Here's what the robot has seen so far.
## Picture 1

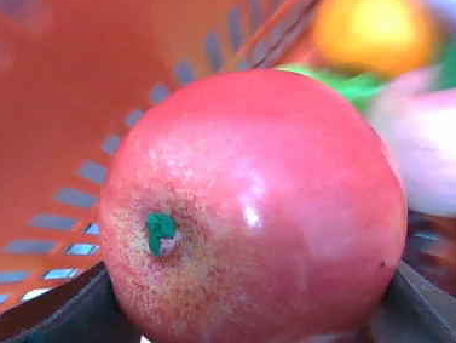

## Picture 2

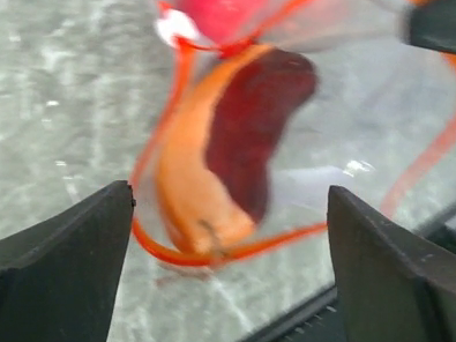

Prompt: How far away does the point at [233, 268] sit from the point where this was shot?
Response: Approx. 423mm

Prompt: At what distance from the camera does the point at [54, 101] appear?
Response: Approx. 355mm

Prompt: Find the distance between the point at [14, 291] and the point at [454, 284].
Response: Approx. 72mm

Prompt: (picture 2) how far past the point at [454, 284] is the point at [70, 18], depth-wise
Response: Approx. 289mm

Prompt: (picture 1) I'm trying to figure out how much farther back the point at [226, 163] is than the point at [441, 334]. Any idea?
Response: Approx. 25mm

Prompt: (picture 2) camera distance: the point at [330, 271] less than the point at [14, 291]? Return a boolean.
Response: False

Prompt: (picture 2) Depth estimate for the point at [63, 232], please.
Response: Approx. 101mm

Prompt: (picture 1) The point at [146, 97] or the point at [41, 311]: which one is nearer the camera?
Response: The point at [41, 311]

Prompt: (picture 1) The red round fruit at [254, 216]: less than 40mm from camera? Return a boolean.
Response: False

